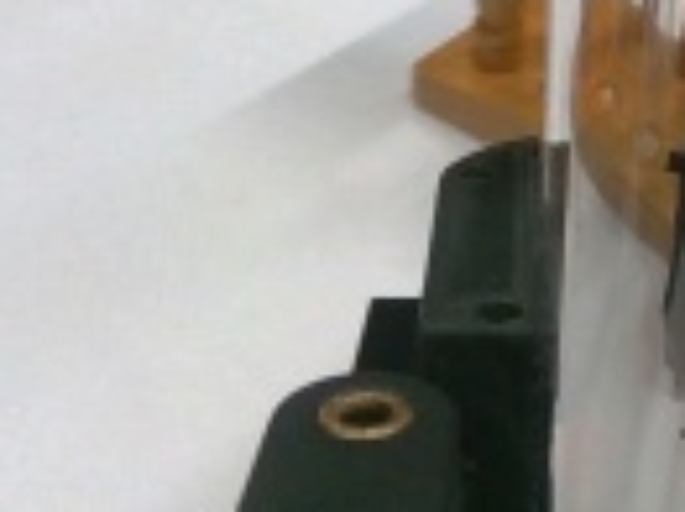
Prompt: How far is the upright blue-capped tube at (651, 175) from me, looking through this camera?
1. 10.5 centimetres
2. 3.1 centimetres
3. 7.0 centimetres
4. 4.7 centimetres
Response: 3

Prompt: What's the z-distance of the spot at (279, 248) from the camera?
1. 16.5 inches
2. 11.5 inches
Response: 2

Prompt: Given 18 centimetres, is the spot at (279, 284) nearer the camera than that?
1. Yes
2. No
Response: 2

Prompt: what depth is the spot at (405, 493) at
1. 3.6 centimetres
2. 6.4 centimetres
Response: 2

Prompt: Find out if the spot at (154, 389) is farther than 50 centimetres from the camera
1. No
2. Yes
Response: 1

